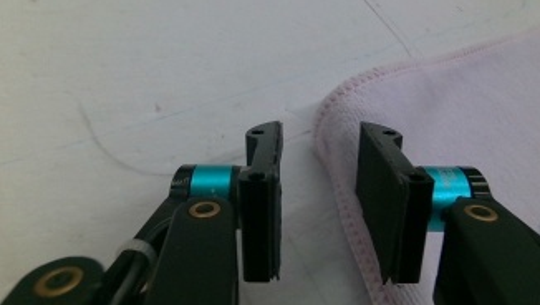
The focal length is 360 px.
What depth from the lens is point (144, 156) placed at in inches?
4.63

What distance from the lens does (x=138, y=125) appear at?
12.3 centimetres

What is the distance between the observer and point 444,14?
19.8cm

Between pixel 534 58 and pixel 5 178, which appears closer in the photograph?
pixel 5 178

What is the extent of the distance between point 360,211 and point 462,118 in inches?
3.18

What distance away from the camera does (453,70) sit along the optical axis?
0.17 metres

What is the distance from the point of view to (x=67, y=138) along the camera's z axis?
116 millimetres

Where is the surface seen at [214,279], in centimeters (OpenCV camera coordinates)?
(-0.8, 1.9, 5.5)

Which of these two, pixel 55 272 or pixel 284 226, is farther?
pixel 284 226

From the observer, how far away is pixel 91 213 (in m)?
0.11

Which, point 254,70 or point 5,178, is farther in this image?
point 254,70

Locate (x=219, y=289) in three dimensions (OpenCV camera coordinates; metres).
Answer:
(-0.007, 0.020, 0.053)

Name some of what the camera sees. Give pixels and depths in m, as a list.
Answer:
- cloth [514, 118]: 0.162 m

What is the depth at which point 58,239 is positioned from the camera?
0.330 ft

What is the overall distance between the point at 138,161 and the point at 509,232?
0.331 ft

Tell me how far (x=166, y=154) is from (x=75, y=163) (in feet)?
0.09

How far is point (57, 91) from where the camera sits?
124mm

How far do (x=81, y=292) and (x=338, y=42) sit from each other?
0.15 metres
